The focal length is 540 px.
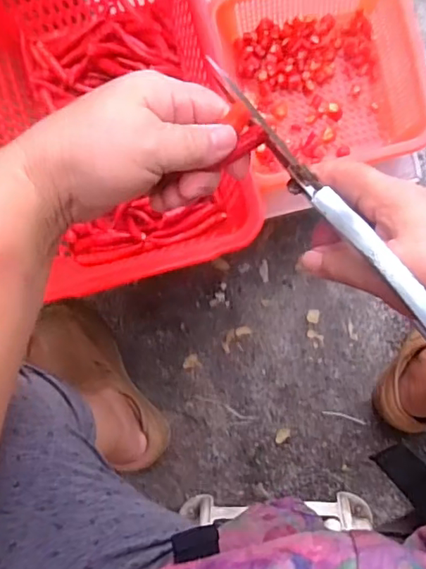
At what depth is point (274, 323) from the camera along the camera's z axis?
735mm

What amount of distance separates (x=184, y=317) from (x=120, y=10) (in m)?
0.374

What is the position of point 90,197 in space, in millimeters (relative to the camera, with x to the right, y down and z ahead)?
(-60, -42, 276)

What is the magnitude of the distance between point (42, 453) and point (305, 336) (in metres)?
0.442

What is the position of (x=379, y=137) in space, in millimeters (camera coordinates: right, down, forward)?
(162, -140, 521)

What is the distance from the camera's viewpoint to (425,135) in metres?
0.466

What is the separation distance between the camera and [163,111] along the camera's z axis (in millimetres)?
282

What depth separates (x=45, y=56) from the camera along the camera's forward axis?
0.526 metres

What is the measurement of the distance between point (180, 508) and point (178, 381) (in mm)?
170

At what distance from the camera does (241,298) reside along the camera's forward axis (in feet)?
2.432

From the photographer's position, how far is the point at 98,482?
15.44 inches

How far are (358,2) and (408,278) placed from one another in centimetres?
37.0

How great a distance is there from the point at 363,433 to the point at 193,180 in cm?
53.4

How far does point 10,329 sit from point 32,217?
0.186 feet

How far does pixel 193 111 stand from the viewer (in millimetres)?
295

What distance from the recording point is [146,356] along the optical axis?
0.753m

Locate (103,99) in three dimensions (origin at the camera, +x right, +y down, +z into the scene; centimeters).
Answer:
(-5.3, -8.8, 27.1)

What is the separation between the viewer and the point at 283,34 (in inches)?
20.44
